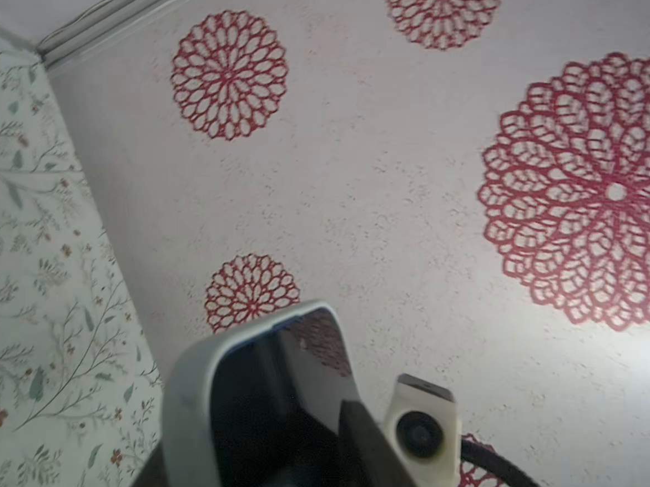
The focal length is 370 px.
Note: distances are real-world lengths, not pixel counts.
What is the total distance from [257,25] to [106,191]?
0.386m

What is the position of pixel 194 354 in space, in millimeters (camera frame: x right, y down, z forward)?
(-27, 21, 74)

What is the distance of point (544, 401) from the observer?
64.7 cm

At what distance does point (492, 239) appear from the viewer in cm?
62.6

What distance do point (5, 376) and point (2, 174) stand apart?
0.736 ft

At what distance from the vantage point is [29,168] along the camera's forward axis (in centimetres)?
44.3

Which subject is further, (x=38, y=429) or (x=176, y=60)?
(x=176, y=60)

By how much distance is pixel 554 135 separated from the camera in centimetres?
61.1

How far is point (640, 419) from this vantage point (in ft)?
2.121

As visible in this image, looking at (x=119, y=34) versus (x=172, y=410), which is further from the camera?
(x=119, y=34)

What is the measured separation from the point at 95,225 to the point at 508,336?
26.14 inches

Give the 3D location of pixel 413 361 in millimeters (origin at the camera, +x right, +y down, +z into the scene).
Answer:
(136, 176, 646)

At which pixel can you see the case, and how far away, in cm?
(186, 398), 6.8 cm

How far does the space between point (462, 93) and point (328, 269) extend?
0.338 m

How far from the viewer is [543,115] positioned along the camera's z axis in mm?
609

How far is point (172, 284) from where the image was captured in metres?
0.641

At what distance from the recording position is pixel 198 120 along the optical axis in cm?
61.6
